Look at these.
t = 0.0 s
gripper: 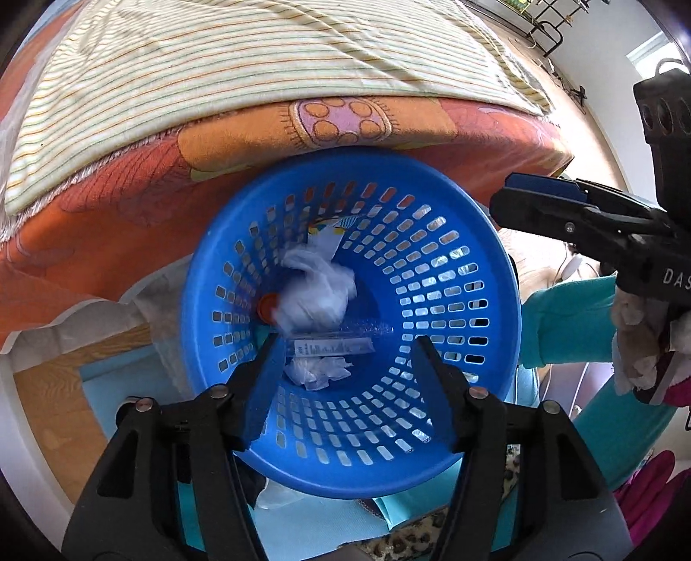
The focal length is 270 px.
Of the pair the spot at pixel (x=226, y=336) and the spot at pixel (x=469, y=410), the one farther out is the spot at pixel (x=226, y=336).
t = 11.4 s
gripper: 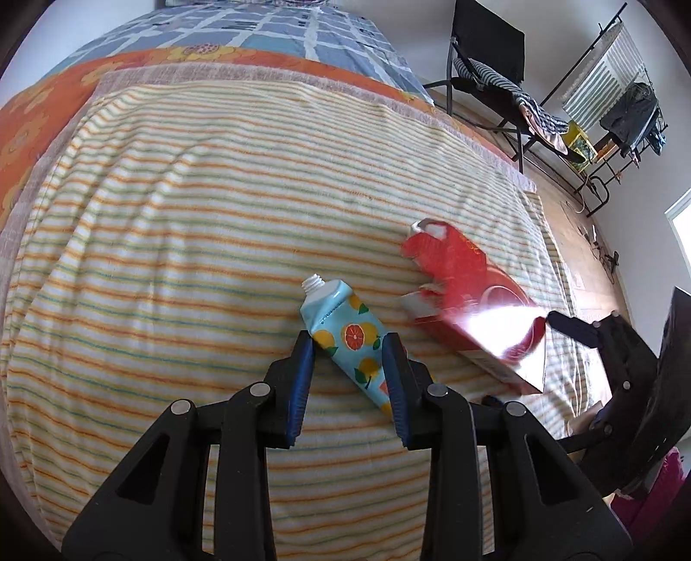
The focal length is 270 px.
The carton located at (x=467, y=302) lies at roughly 138 mm from the camera.
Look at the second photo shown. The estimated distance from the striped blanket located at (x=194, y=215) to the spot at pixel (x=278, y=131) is 98 mm.
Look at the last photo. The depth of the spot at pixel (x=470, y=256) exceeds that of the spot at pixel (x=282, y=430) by 92 mm.
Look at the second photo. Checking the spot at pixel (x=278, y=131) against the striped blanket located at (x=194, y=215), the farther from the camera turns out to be the spot at pixel (x=278, y=131).
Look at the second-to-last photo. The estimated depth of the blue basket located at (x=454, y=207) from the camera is 209 mm.
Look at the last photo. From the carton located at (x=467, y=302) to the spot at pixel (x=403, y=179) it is 120 mm.
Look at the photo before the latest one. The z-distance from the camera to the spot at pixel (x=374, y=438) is 212 mm.
